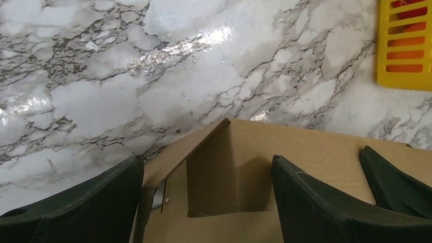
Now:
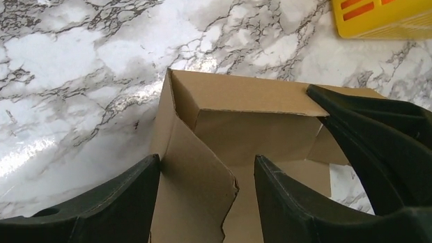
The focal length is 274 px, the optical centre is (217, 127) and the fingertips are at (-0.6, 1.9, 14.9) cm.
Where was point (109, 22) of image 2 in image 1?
[154, 68]
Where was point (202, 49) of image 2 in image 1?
[240, 96]
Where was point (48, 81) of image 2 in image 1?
[89, 129]
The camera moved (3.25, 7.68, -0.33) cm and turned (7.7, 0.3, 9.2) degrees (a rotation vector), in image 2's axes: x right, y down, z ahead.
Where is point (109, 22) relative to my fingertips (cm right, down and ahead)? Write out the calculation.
In image 1: (154, 68)
Lens distortion: small
Corrected for the turn = (154, 68) rotated by (-7.7, -0.3, -9.2) degrees = (148, 116)
Shift in y = 116 - 22 = 94 px
Pixels from centre = 116 - 127 = -11 px
Depth = (focal length * move down - pixels from centre * move ahead) / shift = (274 * 7.68 - (-11) * (-0.33)) / 94 = (2104.32 - 3.63) / 94 = 2100.69 / 94 = 22.3 cm
Right of the camera = (x - centre x) * depth / focal length = (109 - 217) * 22.3 / 274 = -8.8 cm
Down from the camera = (y - centre y) * depth / focal length = (22 - 127) * 22.3 / 274 = -8.5 cm
Offset = (right, down, depth) - fingertips = (-8.8, -8.5, 22.3) - (-0.6, 1.9, 14.9) = (-8.2, -10.4, 7.4) cm
Between the fingers? no
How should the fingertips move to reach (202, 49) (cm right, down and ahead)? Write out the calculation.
In image 1: (240, 96)
Lens distortion: small
Corrected for the turn = (240, 96) rotated by (-7.7, -0.3, -9.2) degrees = (236, 130)
Shift in y = 130 - 49 = 81 px
Pixels from centre = 130 - 127 = 3 px
Depth = (focal length * move down - pixels from centre * move ahead) / shift = (274 * 7.68 - 3 * (-0.33)) / 81 = (2104.32 - (-0.99)) / 81 = 2105.31 / 81 = 26.0 cm
Right of the camera = (x - centre x) * depth / focal length = (202 - 217) * 26.0 / 274 = -1.4 cm
Down from the camera = (y - centre y) * depth / focal length = (49 - 127) * 26.0 / 274 = -7.4 cm
Offset = (right, down, depth) - fingertips = (-1.4, -7.4, 26.0) - (-0.6, 1.9, 14.9) = (-0.8, -9.3, 11.1) cm
Between the fingers? no
